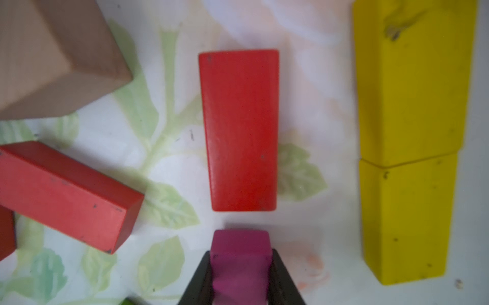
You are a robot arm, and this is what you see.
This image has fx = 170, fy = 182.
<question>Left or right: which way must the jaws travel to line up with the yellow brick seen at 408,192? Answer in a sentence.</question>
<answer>The yellow brick seen at 408,192 is positioned to the gripper's right.</answer>
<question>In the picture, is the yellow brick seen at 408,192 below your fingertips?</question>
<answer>No.</answer>
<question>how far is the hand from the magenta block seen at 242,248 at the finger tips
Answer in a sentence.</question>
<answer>The Euclidean distance from the gripper fingertips to the magenta block seen at 242,248 is 0.7 in.</answer>
